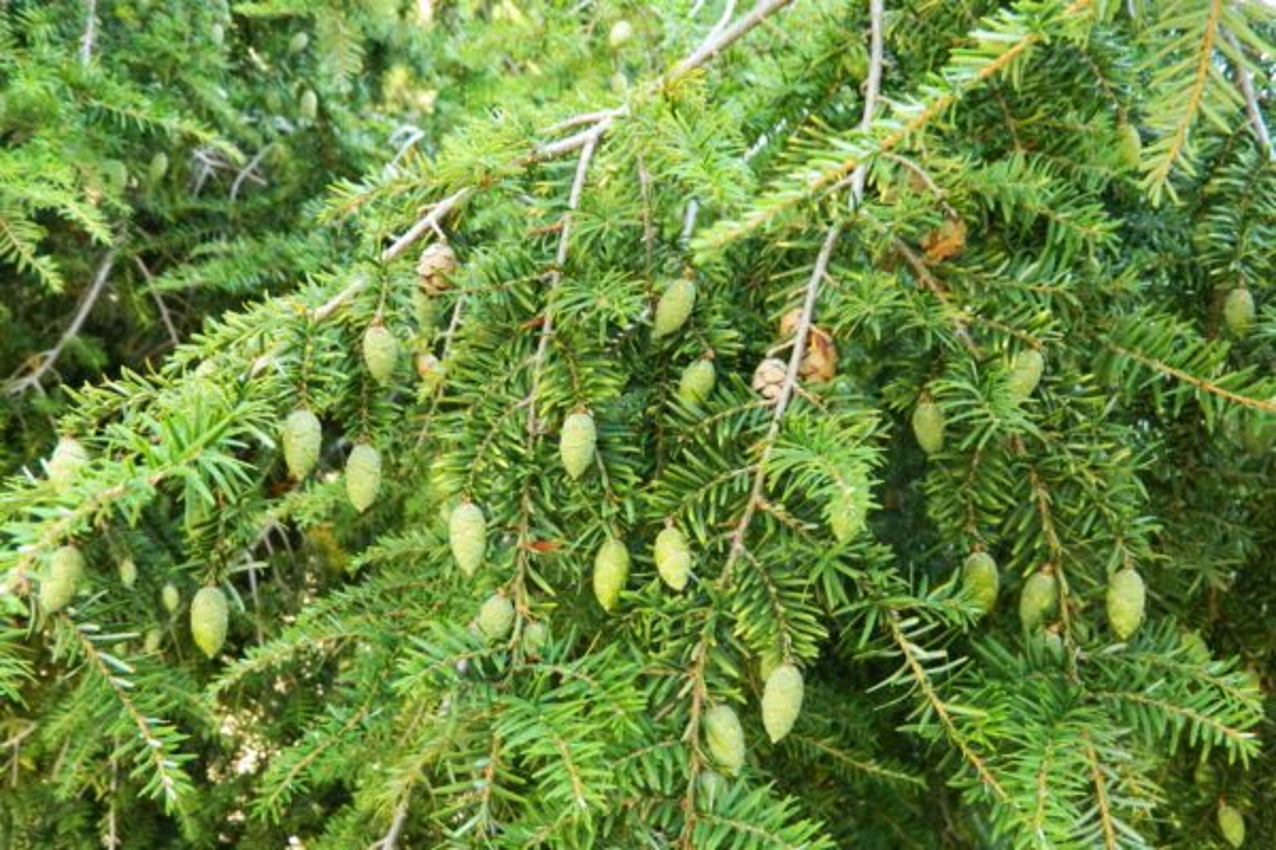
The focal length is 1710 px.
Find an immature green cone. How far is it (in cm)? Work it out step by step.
Pixel: (781, 700)
Edges: (775, 740), (787, 664)
Size in pixels = sqrt((787 - 775)^2 + (740 - 664)^2) = 77 px
Actual size ≈ 2.1 cm
Depth = focal length * actual size / size in pixels = 1710 * 2.1 / 77 = 46.6 cm
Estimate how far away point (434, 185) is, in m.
0.526
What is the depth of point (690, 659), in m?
0.477
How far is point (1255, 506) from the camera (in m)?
0.648
